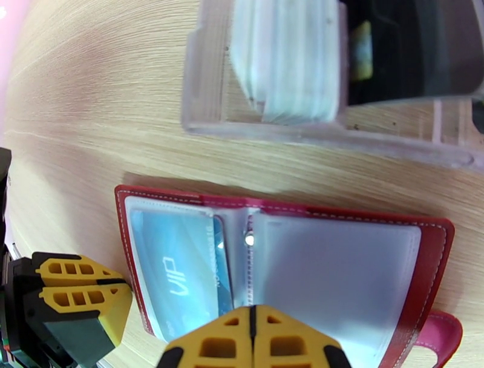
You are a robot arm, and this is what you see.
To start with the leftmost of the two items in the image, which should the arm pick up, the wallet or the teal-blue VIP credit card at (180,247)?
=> the teal-blue VIP credit card
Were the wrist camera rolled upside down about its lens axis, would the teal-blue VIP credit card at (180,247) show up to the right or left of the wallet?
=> right
